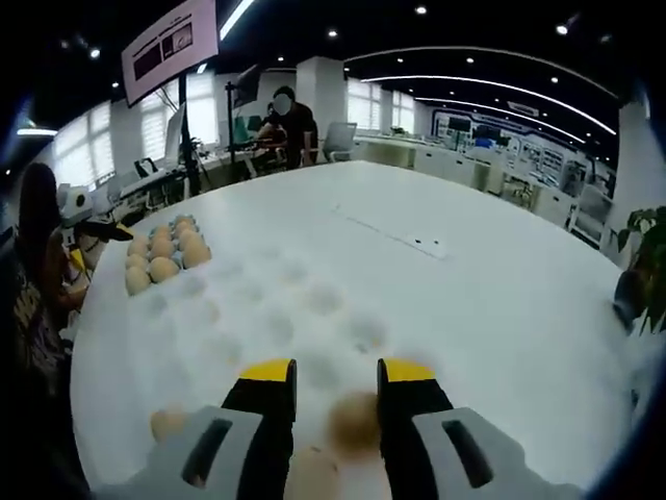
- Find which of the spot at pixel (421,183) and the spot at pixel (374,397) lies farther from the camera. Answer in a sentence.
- Of the two, the spot at pixel (421,183) and the spot at pixel (374,397), the farther is the spot at pixel (421,183).
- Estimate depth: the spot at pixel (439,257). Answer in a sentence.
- Looking through the camera, the spot at pixel (439,257) is about 31.5cm away.
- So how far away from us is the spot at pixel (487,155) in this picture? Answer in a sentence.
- As far as I can tell, the spot at pixel (487,155) is 196.6cm from the camera.
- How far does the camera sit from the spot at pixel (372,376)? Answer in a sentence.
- In camera coordinates, the spot at pixel (372,376) has a depth of 14.3cm.
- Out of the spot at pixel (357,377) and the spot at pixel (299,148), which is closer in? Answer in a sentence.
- Of the spot at pixel (357,377) and the spot at pixel (299,148), the camera is closer to the spot at pixel (357,377).
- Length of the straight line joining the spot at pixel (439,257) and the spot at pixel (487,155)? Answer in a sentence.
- Between the spot at pixel (439,257) and the spot at pixel (487,155), the distance is 263.4cm.
